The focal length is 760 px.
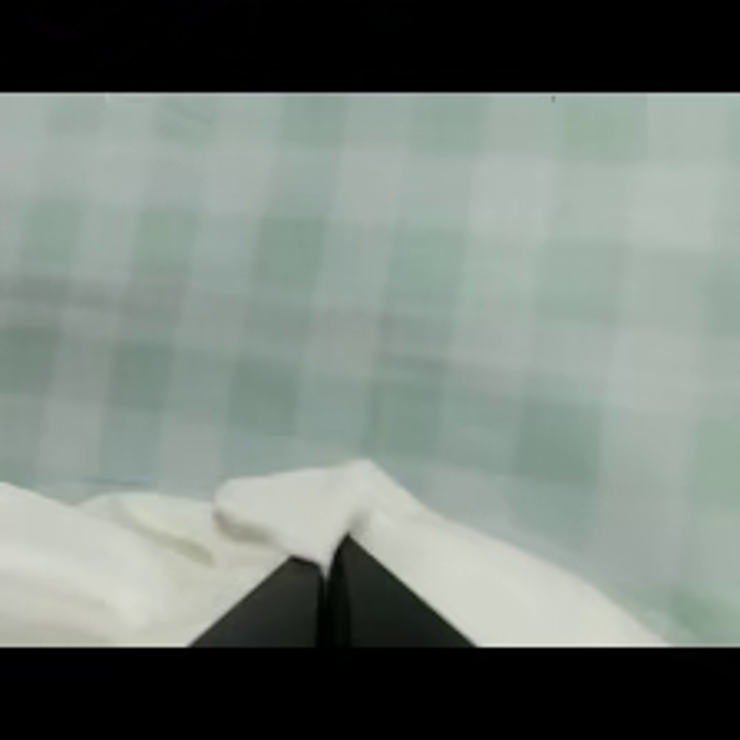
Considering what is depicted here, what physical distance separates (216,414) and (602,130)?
24.7 centimetres

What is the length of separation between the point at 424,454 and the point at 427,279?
9.1cm

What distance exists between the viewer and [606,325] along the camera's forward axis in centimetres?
36.8

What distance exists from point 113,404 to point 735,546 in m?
0.328

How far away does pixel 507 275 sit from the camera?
15.06 inches

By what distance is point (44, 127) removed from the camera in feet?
1.525

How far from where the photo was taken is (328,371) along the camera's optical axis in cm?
40.4

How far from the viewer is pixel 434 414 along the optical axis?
1.269 ft

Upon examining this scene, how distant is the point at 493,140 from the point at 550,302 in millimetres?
90

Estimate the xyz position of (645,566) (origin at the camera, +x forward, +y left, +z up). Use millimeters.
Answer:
(354, -151, -73)

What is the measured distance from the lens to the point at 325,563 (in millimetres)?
175

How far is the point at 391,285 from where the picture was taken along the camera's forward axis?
39.8 cm

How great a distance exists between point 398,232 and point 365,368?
0.242 ft

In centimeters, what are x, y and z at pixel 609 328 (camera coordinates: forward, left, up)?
(36.7, -14.0, 4.0)

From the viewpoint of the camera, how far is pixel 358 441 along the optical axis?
39.7 centimetres

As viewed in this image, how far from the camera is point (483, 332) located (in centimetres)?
38.3

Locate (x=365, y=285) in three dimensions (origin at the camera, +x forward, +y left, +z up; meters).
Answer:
(0.402, -0.023, 0.067)

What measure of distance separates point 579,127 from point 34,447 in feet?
1.148
